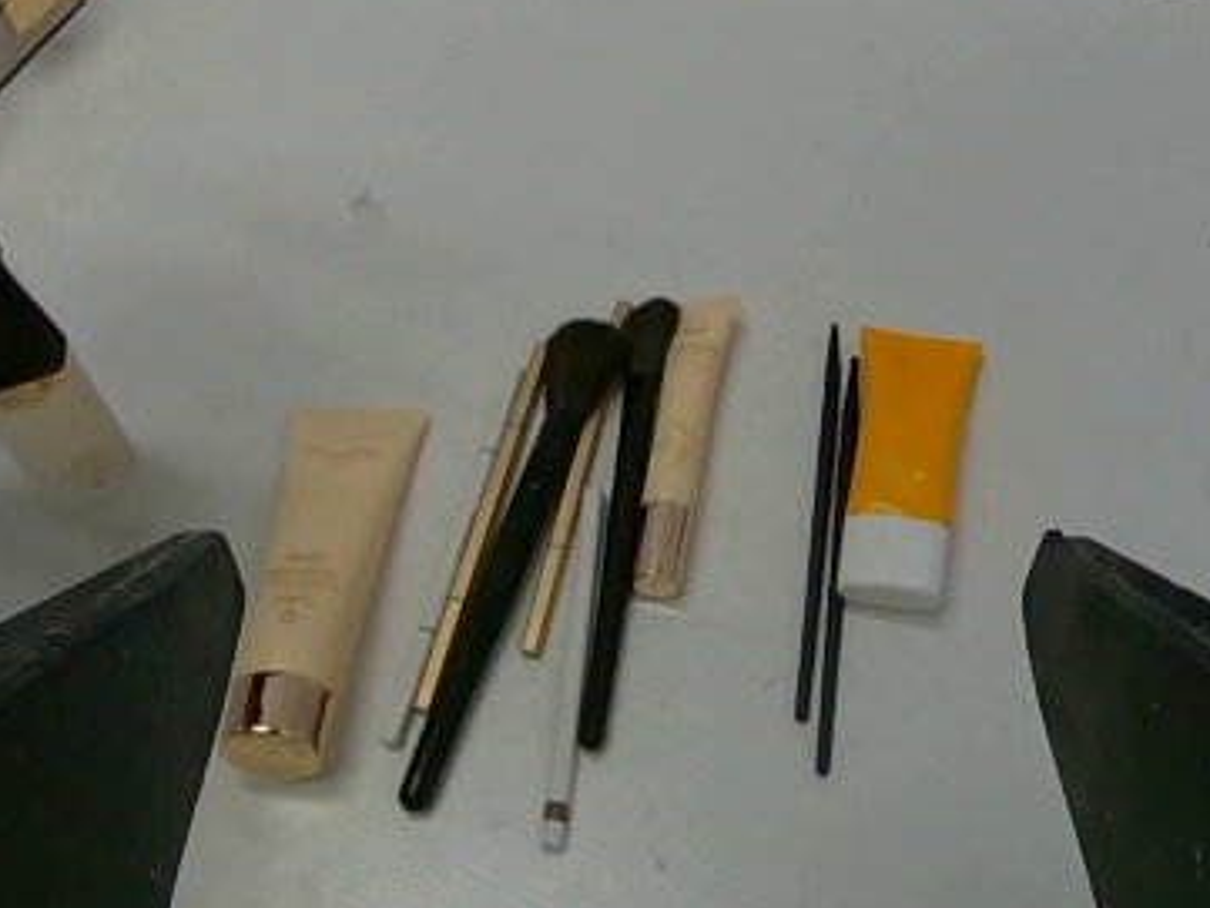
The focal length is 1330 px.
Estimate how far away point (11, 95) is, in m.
0.619
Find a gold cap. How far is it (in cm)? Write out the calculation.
Pixel: (279, 725)
Edges: (268, 775), (288, 674)
Size in pixels = √((288 − 268)² + (775 − 674)²) = 103 px
Real size ≈ 3.3 cm
Depth = focal length × real size ÷ size in pixels = 1330 × 3.3 ÷ 103 = 42.6 cm
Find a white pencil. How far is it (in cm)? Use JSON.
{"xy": [571, 631], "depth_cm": 44.0}
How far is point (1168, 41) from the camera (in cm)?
60.1
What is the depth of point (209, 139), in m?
0.595
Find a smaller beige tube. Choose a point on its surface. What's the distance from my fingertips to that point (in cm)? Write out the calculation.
Where the fingertips would meet: pixel (622, 562), depth ≈ 14.9 cm
Smaller beige tube: pixel (55, 423), depth ≈ 44.6 cm
Forward = object depth − fingertip depth = 44.6 − 14.9 = 29.7 cm
Right of the fingertips ≈ -19.2 cm
Down from the fingertips ≈ -0.5 cm
Straight-line distance = √(forward² + right² + down²) = √(29.7² + (-19.2)² + (-0.5)²) = 35.4 cm
